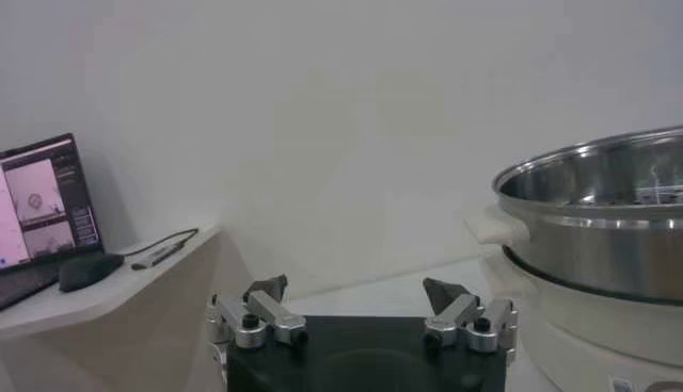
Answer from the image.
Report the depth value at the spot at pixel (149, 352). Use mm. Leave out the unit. 831
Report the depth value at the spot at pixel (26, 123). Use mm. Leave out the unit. 729
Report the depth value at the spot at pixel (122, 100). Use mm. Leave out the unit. 701
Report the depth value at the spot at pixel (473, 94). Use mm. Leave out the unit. 634
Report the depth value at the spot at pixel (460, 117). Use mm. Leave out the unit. 646
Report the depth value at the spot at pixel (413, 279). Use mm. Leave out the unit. 693
